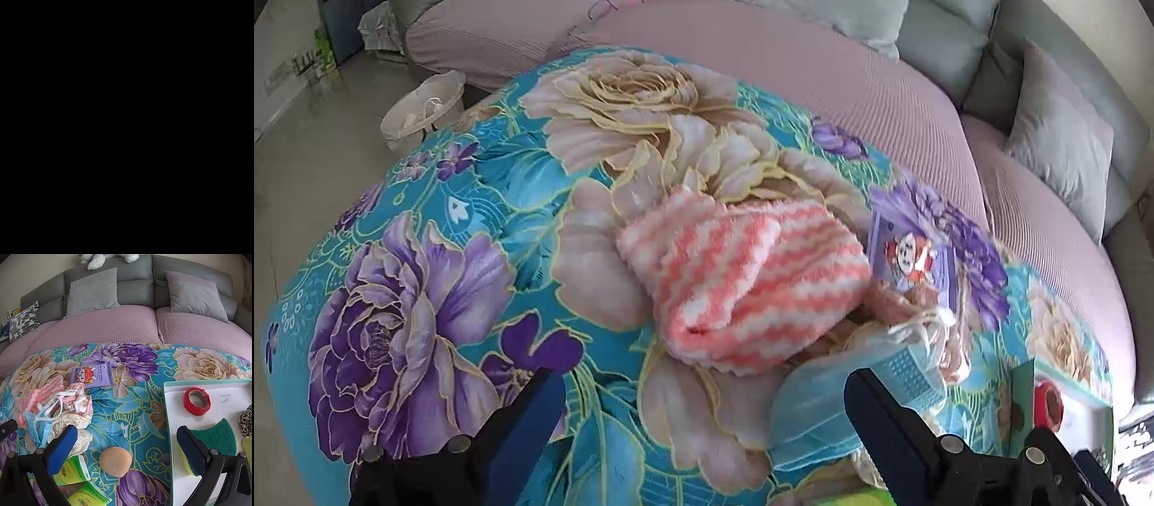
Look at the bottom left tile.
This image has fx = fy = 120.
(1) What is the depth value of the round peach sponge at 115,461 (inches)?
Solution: 5.8 in
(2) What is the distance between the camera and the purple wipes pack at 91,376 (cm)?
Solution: 25.7 cm
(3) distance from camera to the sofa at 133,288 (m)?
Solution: 0.685 m
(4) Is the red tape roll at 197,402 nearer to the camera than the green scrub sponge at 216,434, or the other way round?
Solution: The green scrub sponge
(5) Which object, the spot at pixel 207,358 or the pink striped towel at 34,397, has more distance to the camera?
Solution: The spot at pixel 207,358
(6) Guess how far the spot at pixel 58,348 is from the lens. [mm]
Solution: 408 mm
